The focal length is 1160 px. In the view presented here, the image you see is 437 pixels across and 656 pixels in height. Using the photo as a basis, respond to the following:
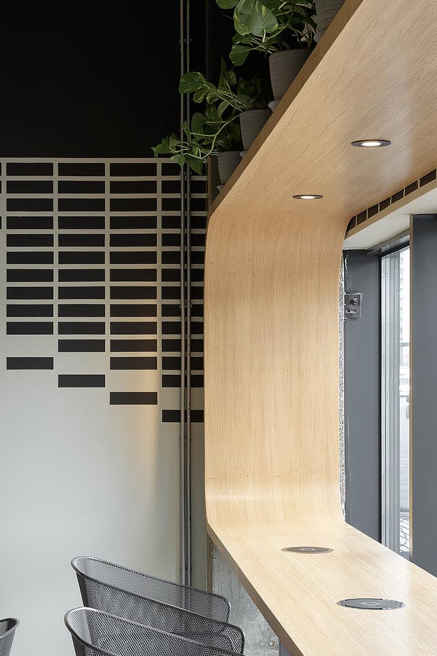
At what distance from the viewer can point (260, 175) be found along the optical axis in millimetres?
3336

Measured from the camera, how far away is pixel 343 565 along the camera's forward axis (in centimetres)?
351

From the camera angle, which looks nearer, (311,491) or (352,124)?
(352,124)

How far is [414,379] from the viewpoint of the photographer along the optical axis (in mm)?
3744

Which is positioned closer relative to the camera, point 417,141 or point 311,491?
point 417,141

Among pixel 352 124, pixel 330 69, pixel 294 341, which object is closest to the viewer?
pixel 330 69

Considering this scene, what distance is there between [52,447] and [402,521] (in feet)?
4.54

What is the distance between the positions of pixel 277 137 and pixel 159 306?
74.1 inches

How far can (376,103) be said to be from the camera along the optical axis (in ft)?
8.26

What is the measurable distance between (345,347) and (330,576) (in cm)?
138

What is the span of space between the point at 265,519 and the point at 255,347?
0.64 metres

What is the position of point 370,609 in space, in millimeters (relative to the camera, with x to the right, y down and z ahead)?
(383, 712, 2917)

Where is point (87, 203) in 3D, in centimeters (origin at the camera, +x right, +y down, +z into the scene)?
(-52, -50, 462)

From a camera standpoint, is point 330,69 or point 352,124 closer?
point 330,69

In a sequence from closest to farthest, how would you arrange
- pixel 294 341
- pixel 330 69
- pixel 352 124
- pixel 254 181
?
pixel 330 69 < pixel 352 124 < pixel 254 181 < pixel 294 341

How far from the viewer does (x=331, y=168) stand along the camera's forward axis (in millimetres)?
3273

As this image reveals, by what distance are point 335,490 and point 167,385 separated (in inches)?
31.3

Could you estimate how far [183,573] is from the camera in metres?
4.52

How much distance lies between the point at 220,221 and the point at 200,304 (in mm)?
534

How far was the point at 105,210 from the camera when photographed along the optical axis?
463cm

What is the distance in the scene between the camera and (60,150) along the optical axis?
15.2 feet

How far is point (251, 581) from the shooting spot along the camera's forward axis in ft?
10.3

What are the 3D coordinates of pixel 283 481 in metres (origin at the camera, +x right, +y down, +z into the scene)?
(0.24, 0.58, 4.33)
